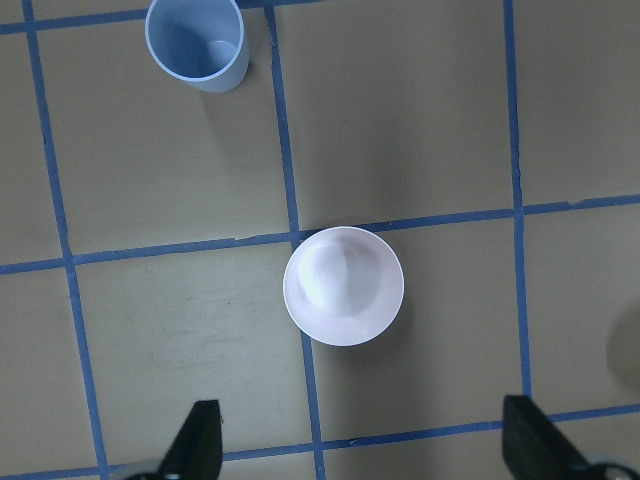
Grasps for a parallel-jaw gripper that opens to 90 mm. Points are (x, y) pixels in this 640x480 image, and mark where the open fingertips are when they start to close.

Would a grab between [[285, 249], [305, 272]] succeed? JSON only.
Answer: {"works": true}

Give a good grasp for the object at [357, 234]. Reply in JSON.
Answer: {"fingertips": [[349, 301], [410, 317]]}

